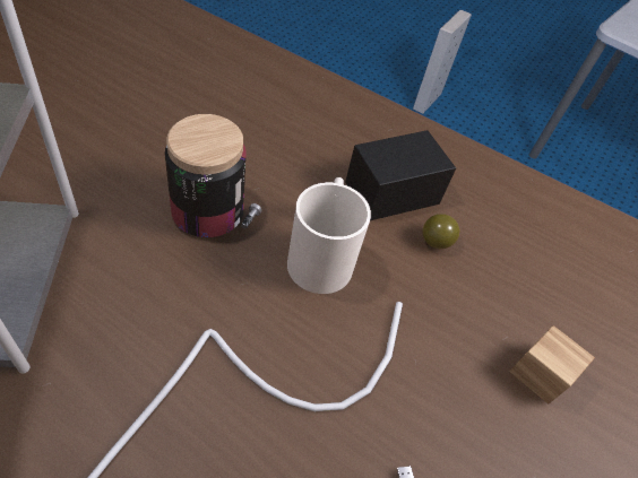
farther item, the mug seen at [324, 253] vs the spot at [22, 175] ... The spot at [22, 175].
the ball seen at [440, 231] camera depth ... 63.5 centimetres.
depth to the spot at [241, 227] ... 64.4 centimetres.
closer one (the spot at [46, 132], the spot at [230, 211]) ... The spot at [46, 132].
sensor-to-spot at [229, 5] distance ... 230.5 centimetres.
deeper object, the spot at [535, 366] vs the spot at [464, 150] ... The spot at [464, 150].
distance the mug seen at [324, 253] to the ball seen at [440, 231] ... 15.6 centimetres.
